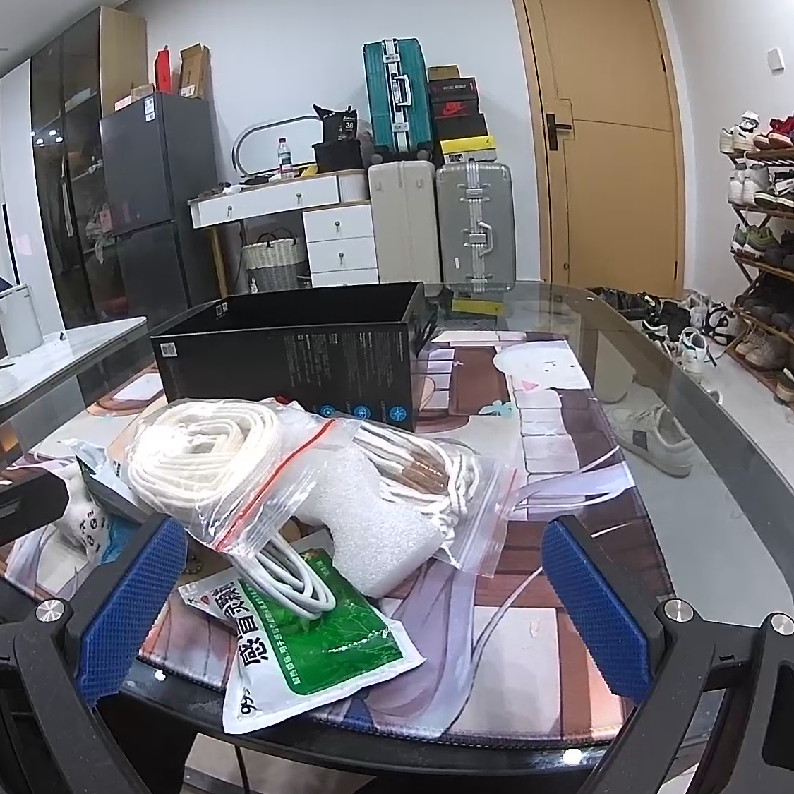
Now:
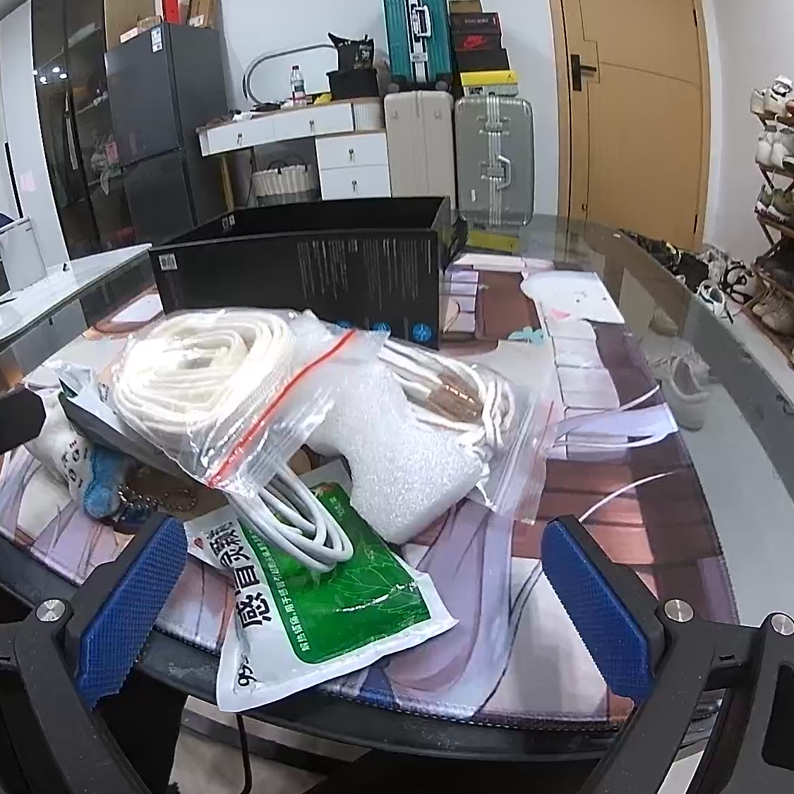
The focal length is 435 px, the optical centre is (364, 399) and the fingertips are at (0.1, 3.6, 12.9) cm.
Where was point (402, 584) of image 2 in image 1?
[378, 630]
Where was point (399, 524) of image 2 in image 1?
[373, 580]
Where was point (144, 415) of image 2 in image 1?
[157, 492]
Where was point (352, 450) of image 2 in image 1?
[333, 521]
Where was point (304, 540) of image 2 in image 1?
[295, 593]
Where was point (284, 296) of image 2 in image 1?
[274, 383]
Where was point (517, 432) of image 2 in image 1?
[481, 500]
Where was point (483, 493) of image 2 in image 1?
[448, 553]
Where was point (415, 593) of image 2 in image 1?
[388, 637]
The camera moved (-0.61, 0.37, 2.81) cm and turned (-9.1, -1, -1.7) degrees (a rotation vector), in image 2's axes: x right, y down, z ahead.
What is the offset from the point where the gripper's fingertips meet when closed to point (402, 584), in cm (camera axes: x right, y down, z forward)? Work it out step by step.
Same point in image 1: (378, 630)
Lens distortion: too large to triangulate
Depth by eye ≈ 12.0 cm
Right of the camera ≈ 1.1 cm
Down from the camera ≈ 5.5 cm
Offset = (right, down, depth) - fingertips = (1.1, 5.5, 12.0) - (0.1, 3.6, 12.9) = (1.0, 1.9, -0.9) cm
If I closed now, would that point be between the fingertips? maybe
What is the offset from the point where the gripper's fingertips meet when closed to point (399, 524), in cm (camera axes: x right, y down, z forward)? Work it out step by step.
Same point in image 1: (373, 580)
Lens distortion: small
Corrected for the turn = (373, 580) rotated by (9.1, 1, 1.7) degrees = (376, 504)
Disparity in x = 376 - 399 = -23 px
Pixels from centre = 376 - 364 = 12 px
Depth = (focal length × move right - pixels from centre × move ahead) / disparity = (435 × (-0.61) - 12 × 2.81) / (-23) = (-265.35 - 33.72) / (-23) = -299.07 / (-23) = 13.0 cm
Right of the camera ≈ 1.1 cm
Down from the camera ≈ 3.9 cm
Offset = (right, down, depth) - fingertips = (1.1, 3.9, 13.0) - (0.1, 3.6, 12.9) = (1.0, 0.3, 0.1) cm
If I closed now, would that point be between the fingertips? yes
